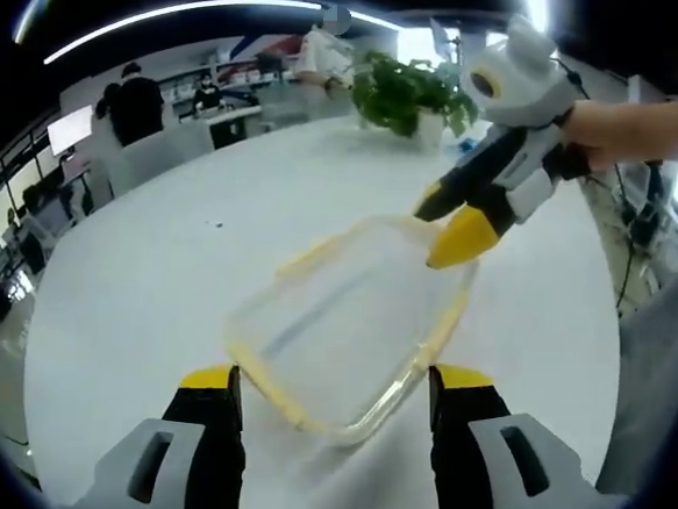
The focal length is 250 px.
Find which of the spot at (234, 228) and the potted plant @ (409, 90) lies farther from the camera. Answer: potted plant @ (409, 90)
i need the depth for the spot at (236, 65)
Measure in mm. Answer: 3334
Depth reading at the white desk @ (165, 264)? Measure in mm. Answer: 300
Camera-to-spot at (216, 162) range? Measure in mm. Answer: 690
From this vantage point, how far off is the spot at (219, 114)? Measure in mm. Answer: 2945
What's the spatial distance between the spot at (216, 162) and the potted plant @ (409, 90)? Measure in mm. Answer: 613
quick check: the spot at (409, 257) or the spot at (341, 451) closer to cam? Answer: spot at (341, 451)
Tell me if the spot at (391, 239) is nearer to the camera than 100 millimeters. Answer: Nope
